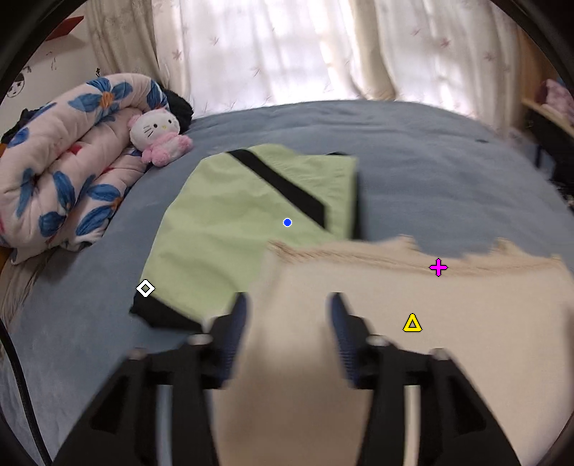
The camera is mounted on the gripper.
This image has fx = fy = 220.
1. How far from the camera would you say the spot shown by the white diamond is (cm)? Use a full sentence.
Along the camera's viewing axis, the spot shown by the white diamond is 19.6 cm out.
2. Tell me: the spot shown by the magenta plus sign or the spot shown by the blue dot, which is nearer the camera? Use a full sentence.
Between the spot shown by the magenta plus sign and the spot shown by the blue dot, the lens is nearest to the spot shown by the magenta plus sign.
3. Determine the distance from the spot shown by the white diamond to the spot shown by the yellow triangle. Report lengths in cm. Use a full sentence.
Measured point to point, the spot shown by the white diamond and the spot shown by the yellow triangle are 25.1 cm apart.
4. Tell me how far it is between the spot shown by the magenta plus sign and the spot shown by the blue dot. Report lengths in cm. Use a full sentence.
The distance of the spot shown by the magenta plus sign from the spot shown by the blue dot is about 15.8 cm.
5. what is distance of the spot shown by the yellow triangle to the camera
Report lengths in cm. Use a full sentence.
Along the camera's viewing axis, the spot shown by the yellow triangle is 14.0 cm out.
